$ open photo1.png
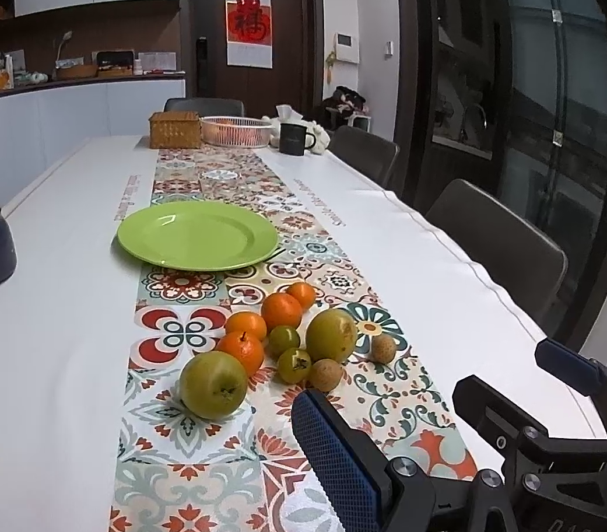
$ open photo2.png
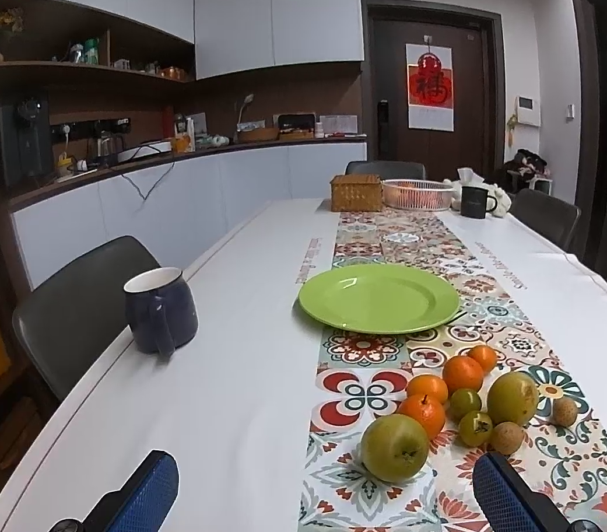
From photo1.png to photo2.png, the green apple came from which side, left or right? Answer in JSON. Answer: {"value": "left"}
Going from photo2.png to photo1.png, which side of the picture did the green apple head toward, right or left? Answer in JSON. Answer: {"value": "left"}
